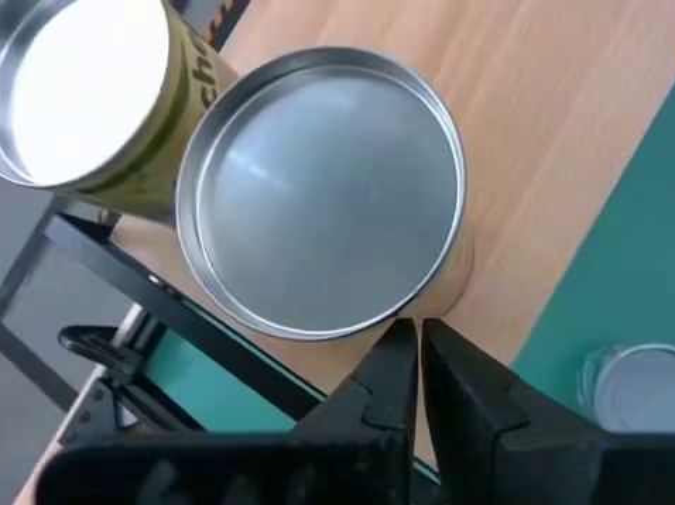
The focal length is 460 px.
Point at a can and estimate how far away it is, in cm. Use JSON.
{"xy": [326, 244], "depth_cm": 10.3}
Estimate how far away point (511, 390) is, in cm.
7.0
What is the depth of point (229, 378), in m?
0.357
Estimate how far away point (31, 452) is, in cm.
135.6
